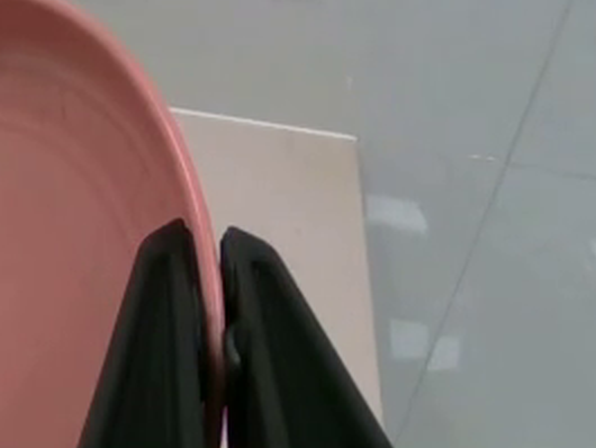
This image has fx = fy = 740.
The spot at (486, 55) is at a depth of 80.0 cm.
When the spot at (351, 440) and the spot at (387, 262) are compared by camera distance, the farther is the spot at (387, 262).
From the lens, the spot at (39, 194) is about 14.6 cm away.
The depth at the spot at (475, 111) is 83.3 cm.
The depth of the spot at (421, 318) is 99.1 cm.
In this image, the depth of the spot at (100, 169) is roughly 13.9 cm.
